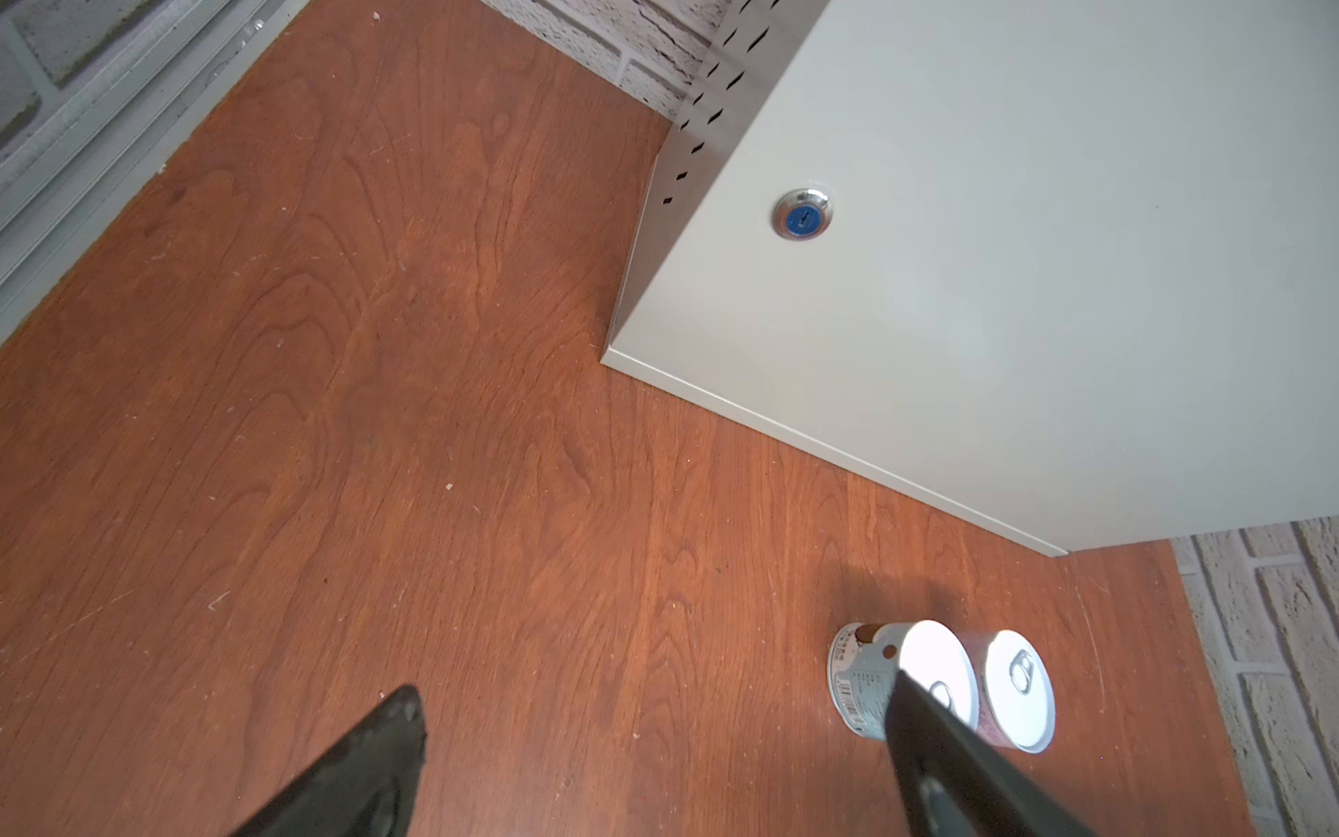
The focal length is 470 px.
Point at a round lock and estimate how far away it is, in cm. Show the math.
Pixel: (802, 216)
Edges: (773, 214), (831, 214)
Size in pixels = 831 - 773 = 58 px
Actual size ~ 2.6 cm
Depth = focal length * actual size / size in pixels = 470 * 2.6 / 58 = 21.1 cm
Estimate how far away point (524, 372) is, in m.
0.33
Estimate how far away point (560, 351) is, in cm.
34.2
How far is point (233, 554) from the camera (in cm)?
23.1
